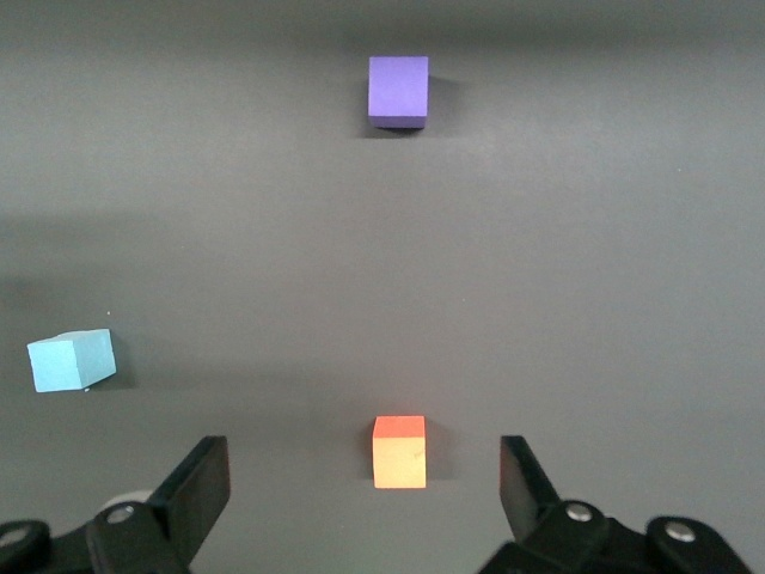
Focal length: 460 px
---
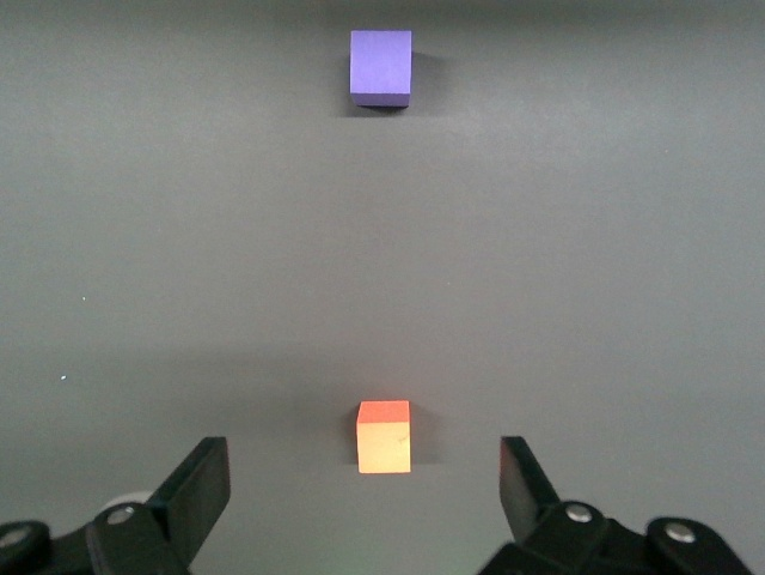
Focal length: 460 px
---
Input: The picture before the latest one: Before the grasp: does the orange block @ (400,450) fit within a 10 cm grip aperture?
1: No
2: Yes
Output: 2: Yes
